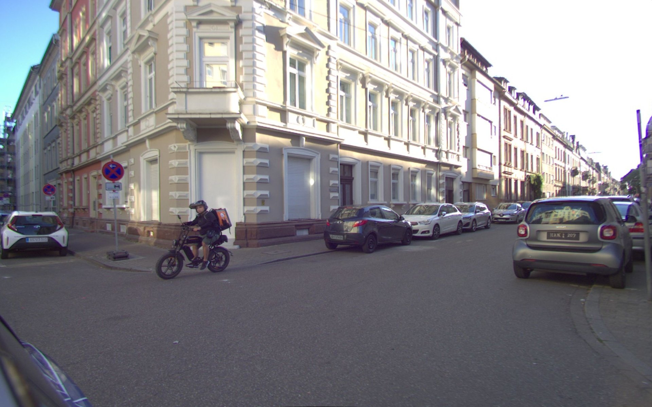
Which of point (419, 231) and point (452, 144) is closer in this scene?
point (419, 231)

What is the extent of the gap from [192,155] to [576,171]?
7995cm

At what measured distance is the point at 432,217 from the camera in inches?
545

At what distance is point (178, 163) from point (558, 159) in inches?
2544

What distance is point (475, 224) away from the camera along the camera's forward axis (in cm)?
1712

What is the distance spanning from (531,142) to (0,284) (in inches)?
1976

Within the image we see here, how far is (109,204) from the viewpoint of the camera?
60.6ft

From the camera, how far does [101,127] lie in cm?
1925

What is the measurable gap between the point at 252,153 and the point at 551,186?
55.6 metres

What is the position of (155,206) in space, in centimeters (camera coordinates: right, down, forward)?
(-670, 14, 1374)

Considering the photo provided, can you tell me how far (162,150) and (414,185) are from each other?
46.9 ft

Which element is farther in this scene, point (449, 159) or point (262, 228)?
point (449, 159)

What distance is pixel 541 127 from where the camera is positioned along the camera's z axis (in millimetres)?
47138

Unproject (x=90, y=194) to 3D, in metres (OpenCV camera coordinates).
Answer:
(-14.18, -0.49, 20.86)

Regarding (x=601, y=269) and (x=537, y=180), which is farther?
(x=537, y=180)

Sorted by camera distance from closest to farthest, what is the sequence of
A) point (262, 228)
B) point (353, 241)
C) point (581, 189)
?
point (353, 241), point (262, 228), point (581, 189)

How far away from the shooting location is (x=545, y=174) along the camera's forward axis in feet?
160

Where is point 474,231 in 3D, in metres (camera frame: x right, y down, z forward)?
(7.65, 1.41, 16.87)

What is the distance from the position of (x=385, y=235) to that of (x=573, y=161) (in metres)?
78.4

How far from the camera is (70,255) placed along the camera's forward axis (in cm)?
1221

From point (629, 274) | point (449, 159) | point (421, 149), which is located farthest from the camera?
point (449, 159)

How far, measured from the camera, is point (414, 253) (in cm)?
1021

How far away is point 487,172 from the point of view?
29149 mm
